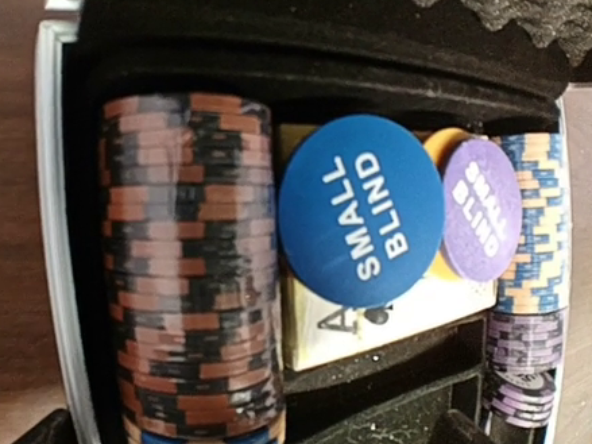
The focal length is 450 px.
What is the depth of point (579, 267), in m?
0.25
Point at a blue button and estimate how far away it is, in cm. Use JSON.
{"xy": [359, 199], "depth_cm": 10.8}
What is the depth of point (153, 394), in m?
0.08
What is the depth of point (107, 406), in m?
0.10
